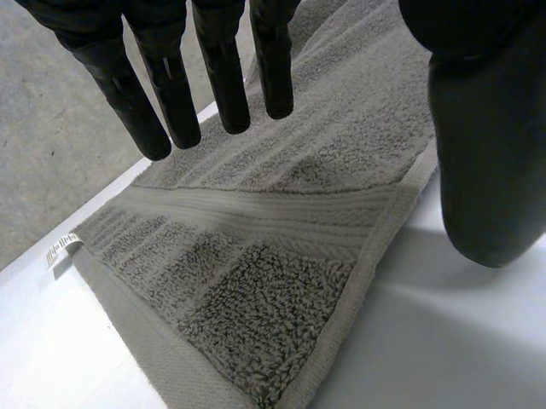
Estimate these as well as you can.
For the log: distance between point (2,135) and point (113,130)? In meters, please. Answer in a sentence. Between point (2,135) and point (113,130), the distance is 0.167 m.
So how much further back is point (113,130) than point (2,135), then? In meters, please. Answer in a sentence. The additional distance from the camera to point (113,130), beyond point (2,135), is 0.088 m.
How far back from the lens is point (101,182)? In meters, please. Answer in a sentence. Relative to the camera, point (101,182) sits at a depth of 0.629 m.
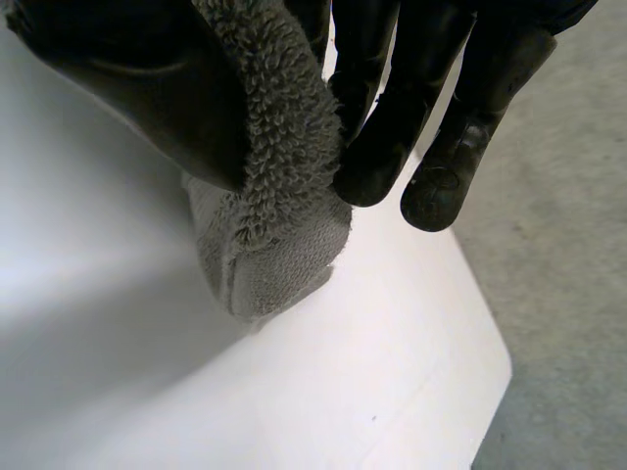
For the log: distance between point (154,327) and point (524,249)? In meters, please. Answer in a sentence. Between point (154,327) and point (524,249), the distance is 0.623 m.
So how much further back is point (365,219) than point (53,152), then? In meters, please. Answer in a sentence. The additional distance from the camera to point (365,219), beyond point (53,152), is 0.257 m.
How far back from the lens is point (151,336)? In meters, please. Answer in a sentence. Relative to the camera, point (151,336) sits at a depth of 0.275 m.
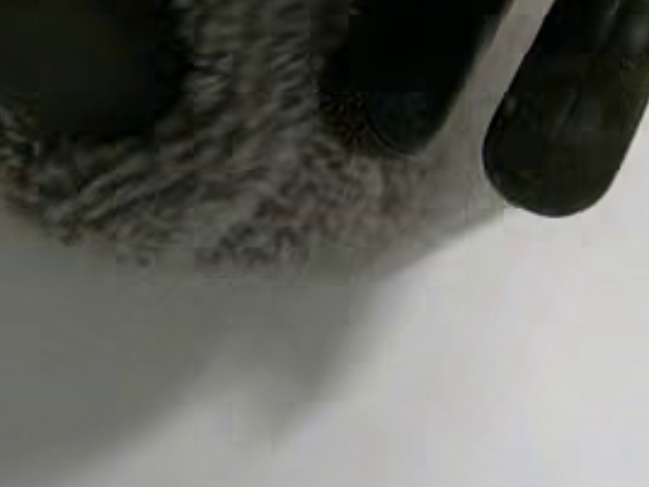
For the log: distance between point (548,374) and point (582,258)? In meters, please. Answer in a sentence. Between point (548,374) and point (582,258), the distance is 0.045 m.
So how much further back is point (582,258) than point (509,325), then? In meters, please. Answer in a sentence. The additional distance from the camera to point (582,258), beyond point (509,325), is 0.037 m.
How far back from the lens is point (548,374)? In meters, please. Answer in a sentence. Relative to the camera, point (548,374) sits at a depth of 0.189 m.
